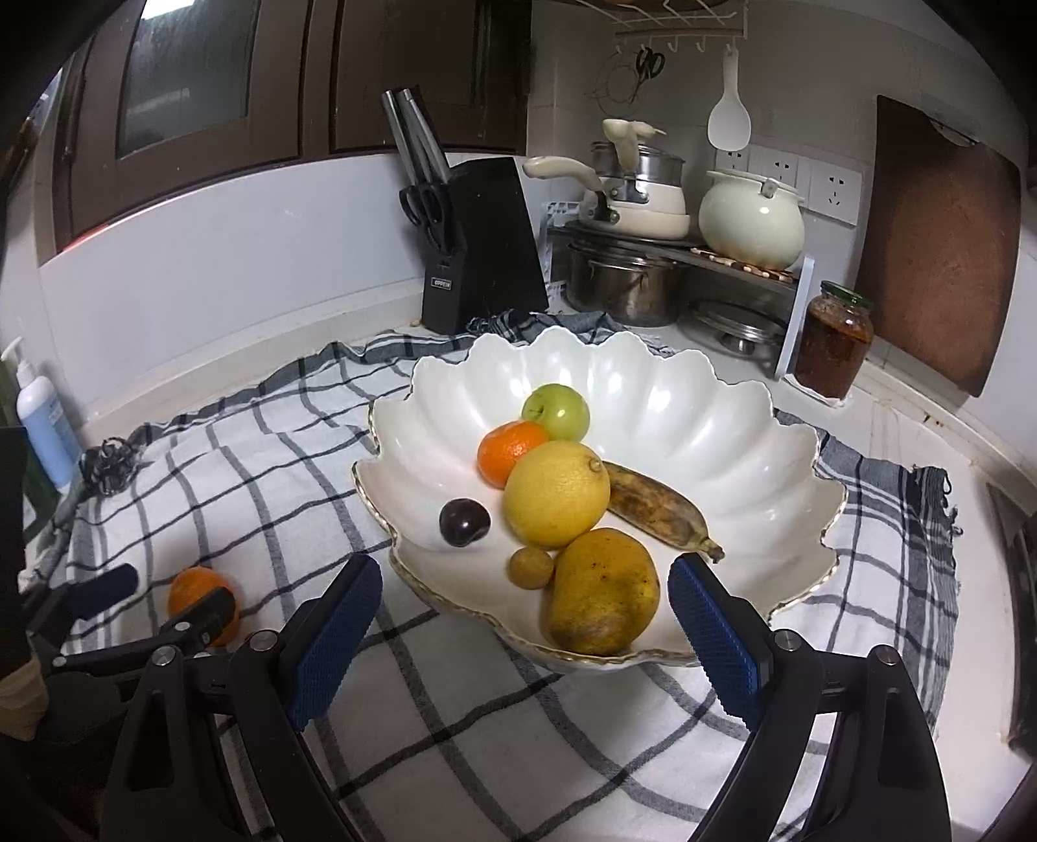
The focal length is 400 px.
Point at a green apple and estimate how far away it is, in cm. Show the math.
Position in the image: (556, 407)
Opposite edges: (532, 393), (587, 431)
Size in the image = √((587 - 532)² + (431 - 393)²) = 67 px
Physical size ≈ 4.7 cm
Distance from the camera = focal length · physical size / size in the image = 400 · 4.7 / 67 = 28.1 cm
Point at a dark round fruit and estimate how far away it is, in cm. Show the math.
Position in the image: (462, 519)
Opposite edges: (440, 531), (486, 509)
Size in the image = √((486 - 440)² + (531 - 509)²) = 51 px
Physical size ≈ 2.8 cm
Distance from the camera = focal length · physical size / size in the image = 400 · 2.8 / 51 = 22.0 cm
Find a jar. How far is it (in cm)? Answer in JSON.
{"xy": [837, 328], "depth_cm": 36.6}
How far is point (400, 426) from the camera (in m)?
0.237
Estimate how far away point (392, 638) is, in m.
0.180
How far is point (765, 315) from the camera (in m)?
0.533
